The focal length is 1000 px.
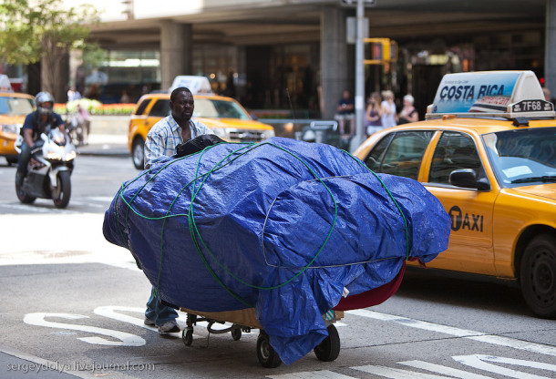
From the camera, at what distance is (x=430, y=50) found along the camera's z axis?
45.4 metres

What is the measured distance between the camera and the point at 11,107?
27.1 m

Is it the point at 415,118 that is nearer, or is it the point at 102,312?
the point at 102,312

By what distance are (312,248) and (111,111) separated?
36.4 metres

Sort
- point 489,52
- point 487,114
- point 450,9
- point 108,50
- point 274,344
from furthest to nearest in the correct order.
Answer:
point 108,50, point 489,52, point 450,9, point 487,114, point 274,344

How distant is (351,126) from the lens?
29.8m

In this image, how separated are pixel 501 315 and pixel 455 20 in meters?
32.6

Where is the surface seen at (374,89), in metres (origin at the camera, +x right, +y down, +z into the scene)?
(4.45, -4.62, 46.38)

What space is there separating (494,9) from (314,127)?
38.1 feet

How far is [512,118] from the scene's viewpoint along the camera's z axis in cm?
929

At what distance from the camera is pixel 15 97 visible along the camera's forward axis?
2742 cm

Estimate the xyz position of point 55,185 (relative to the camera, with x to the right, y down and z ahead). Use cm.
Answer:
(-362, -7, 1630)

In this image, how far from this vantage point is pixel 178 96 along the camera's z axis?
7430mm

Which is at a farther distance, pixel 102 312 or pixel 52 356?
pixel 102 312

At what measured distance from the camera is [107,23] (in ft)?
138

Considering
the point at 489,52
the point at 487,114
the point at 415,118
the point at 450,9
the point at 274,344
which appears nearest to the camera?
the point at 274,344

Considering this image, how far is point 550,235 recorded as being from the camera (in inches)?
309

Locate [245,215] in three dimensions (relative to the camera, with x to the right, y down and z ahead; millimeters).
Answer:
(-186, 149, 5754)

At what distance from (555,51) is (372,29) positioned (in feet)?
56.3

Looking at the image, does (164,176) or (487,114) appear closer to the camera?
(164,176)

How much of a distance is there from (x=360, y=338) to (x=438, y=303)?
5.39 ft

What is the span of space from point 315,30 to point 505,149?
3974 centimetres

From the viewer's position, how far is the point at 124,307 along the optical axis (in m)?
8.53
